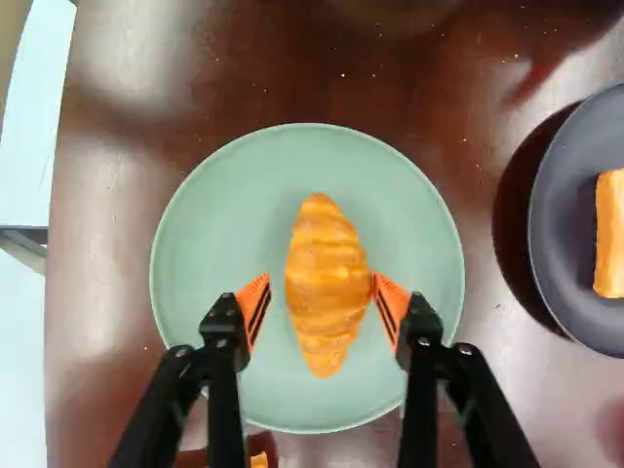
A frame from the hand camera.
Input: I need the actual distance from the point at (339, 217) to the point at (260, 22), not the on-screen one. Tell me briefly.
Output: Approximately 17.5 cm.
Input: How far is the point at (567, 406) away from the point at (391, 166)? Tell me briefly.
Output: 29.0 cm
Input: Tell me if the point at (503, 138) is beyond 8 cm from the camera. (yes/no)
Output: Yes
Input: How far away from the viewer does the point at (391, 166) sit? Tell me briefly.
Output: Roughly 18.2 cm.
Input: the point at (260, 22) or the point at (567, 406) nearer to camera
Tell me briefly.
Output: The point at (260, 22) is closer.
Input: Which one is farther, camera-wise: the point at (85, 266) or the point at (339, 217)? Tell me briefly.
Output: The farther one is the point at (85, 266).
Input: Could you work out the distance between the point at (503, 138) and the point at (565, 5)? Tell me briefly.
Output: 13.7 cm or so.
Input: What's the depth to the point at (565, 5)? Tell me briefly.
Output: Estimated at 18.5 cm.
